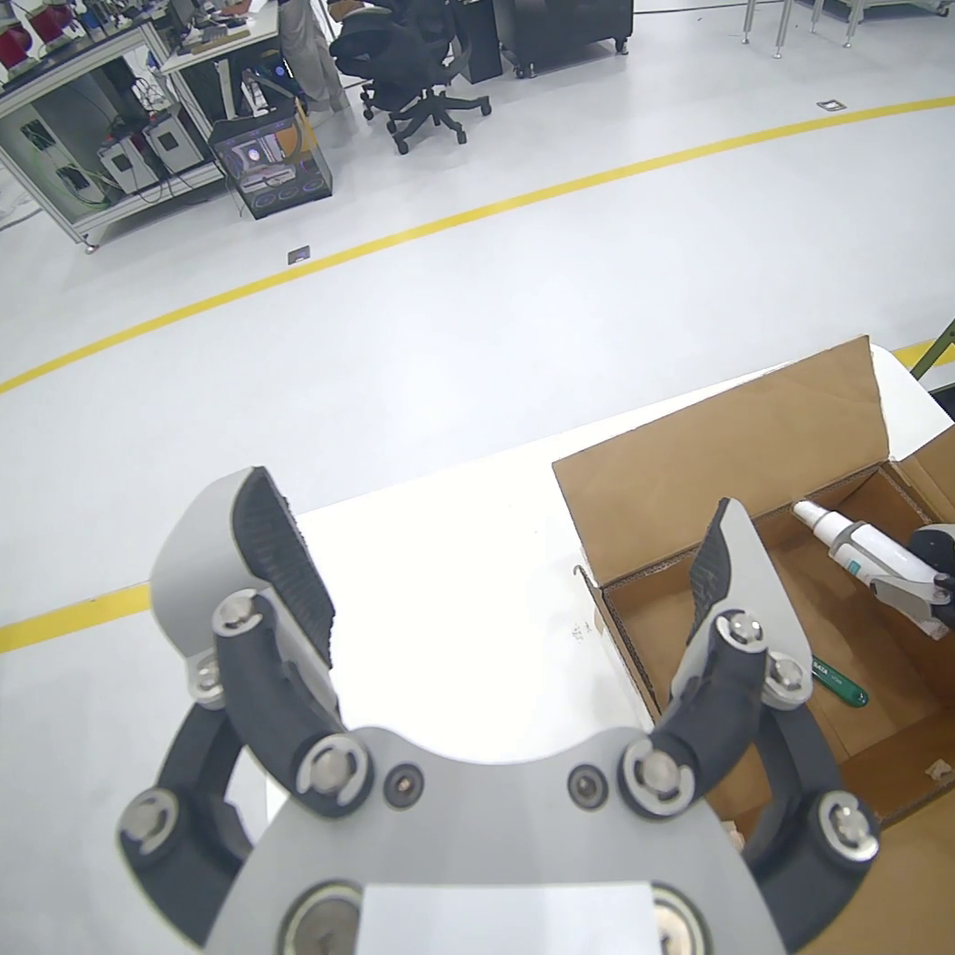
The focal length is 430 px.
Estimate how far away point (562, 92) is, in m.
2.62
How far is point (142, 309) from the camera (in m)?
2.11
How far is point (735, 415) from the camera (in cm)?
37.6
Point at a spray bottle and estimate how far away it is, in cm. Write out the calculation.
Position in the image: (872, 555)
Edge pixels: (845, 568), (874, 527)
Span in pixels = sqrt((874 - 845)^2 + (568 - 527)^2) = 50 px
Physical span ≈ 4.1 cm
Depth = focal length * physical span / span in pixels = 430 * 4.1 / 50 = 35.3 cm
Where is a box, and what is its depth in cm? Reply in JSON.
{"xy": [795, 432], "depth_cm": 38.5}
